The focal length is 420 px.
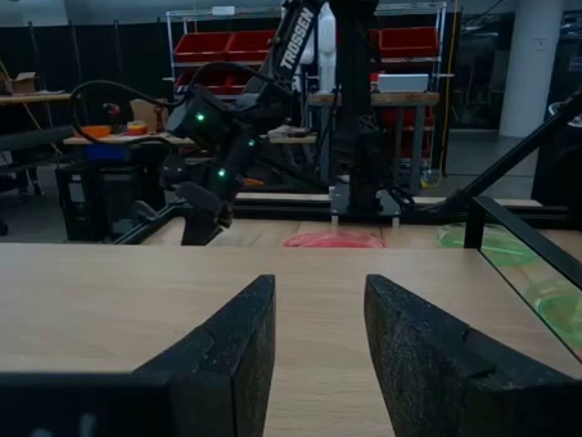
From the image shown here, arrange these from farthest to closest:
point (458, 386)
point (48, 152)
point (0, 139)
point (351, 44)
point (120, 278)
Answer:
point (48, 152)
point (0, 139)
point (351, 44)
point (120, 278)
point (458, 386)

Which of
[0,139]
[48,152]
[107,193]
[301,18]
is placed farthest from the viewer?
[48,152]

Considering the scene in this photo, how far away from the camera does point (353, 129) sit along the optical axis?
0.707m

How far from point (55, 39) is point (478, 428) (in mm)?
5034

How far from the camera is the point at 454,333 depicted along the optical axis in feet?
0.237

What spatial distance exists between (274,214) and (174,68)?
3.846 m

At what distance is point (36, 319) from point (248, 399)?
0.477 metres

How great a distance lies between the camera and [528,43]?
423.8cm

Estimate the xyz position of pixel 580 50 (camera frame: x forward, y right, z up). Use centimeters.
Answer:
(426.0, 296.6, 172.0)

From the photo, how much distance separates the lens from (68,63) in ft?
13.533

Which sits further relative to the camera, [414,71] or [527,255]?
[414,71]

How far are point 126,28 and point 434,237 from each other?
4.382 meters

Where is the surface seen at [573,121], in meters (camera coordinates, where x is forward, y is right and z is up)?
(0.705, 0.480, 0.165)

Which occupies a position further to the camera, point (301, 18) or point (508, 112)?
point (508, 112)

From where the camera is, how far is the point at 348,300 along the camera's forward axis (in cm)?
48.8

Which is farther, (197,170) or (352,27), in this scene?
(352,27)

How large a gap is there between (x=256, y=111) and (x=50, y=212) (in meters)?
3.649

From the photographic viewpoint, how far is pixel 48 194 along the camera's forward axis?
4088mm

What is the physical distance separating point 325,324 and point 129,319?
0.213 meters

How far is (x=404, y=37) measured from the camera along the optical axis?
11.429 feet

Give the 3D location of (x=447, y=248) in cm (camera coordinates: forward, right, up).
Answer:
(63.8, 24.1, -4.7)

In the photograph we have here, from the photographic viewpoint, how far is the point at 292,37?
1.982 feet

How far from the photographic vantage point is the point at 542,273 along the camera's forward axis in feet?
1.814
